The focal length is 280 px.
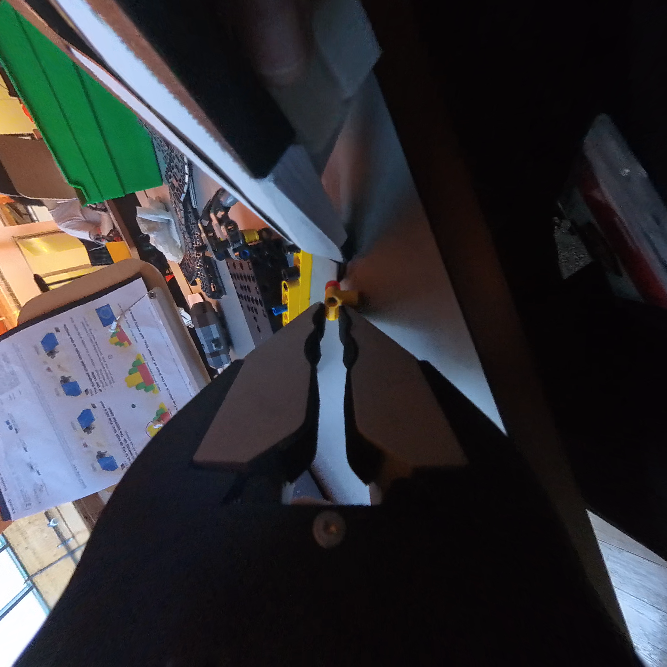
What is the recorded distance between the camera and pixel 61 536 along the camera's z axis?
3810mm

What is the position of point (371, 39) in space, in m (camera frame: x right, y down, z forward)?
(0.011, -0.082, 0.078)

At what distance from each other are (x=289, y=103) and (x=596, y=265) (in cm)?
9.8

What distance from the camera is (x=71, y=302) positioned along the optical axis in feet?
1.453

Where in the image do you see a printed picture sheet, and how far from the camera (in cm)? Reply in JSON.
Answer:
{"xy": [79, 397], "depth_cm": 44.8}

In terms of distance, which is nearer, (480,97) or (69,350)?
(480,97)

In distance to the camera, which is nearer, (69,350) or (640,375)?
(640,375)

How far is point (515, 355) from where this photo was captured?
99 mm

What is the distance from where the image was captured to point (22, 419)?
46.3 centimetres

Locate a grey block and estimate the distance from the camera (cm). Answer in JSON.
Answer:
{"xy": [213, 341], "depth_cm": 42.0}

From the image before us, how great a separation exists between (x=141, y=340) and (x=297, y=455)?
18.86 inches

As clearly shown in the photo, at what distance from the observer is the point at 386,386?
85 millimetres

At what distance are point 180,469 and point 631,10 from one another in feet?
0.447

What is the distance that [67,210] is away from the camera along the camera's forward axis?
1718 millimetres

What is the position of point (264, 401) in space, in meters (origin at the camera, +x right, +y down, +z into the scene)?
(-0.020, 0.019, 0.080)

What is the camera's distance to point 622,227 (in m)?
0.073

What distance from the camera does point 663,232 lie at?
0.068m

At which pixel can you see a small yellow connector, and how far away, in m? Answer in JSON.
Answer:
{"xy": [337, 297], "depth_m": 0.136}

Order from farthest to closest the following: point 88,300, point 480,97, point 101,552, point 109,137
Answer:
point 88,300
point 109,137
point 480,97
point 101,552

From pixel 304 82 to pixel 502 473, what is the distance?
0.353ft

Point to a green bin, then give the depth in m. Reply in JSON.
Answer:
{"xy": [79, 119], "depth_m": 0.291}
